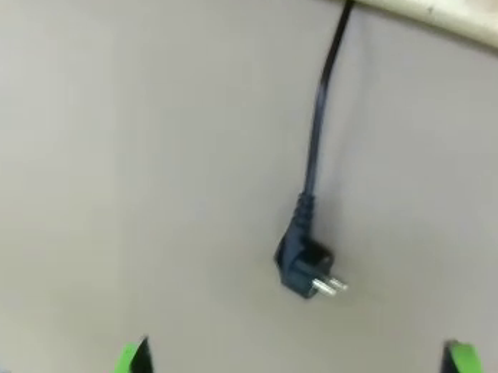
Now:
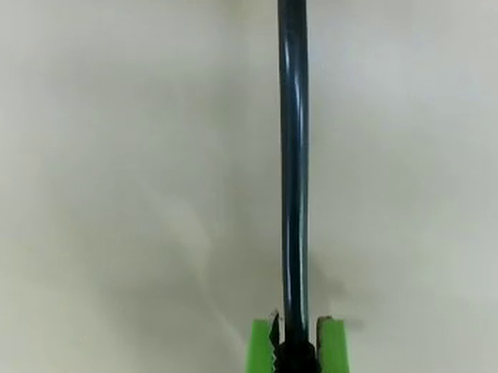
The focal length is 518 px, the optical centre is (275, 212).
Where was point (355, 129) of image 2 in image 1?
[432, 275]
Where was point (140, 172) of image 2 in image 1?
[331, 278]
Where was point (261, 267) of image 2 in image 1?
[377, 335]
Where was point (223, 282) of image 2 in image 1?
[358, 339]
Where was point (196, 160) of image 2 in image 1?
[358, 278]
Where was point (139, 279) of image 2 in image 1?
[317, 330]
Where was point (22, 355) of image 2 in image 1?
[237, 361]
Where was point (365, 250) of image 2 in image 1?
[429, 335]
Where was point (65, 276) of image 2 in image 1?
[279, 322]
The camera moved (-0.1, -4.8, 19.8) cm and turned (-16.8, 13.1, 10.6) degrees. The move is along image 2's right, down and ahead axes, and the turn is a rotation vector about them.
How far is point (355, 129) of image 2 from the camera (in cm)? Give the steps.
Same point in image 1: (432, 275)
Lens distortion: too large to triangulate
Depth by eye ≈ 16.6 cm
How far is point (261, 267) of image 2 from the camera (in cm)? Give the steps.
Same point in image 1: (377, 335)
Lens distortion: small
Corrected for the turn = (377, 335) rotated by (16.8, -13.1, -10.6) degrees = (262, 171)
Disparity in y = 171 - 267 = -96 px
Pixels from centre = 171 - 212 = -41 px
Depth = (focal length * move down - pixels from centre * move ahead) / disparity = (518 * (-4.8) - (-41) * 19.8) / (-96) = (-2486.4 - (-811.8)) / (-96) = -1674.6 / (-96) = 17.4 cm
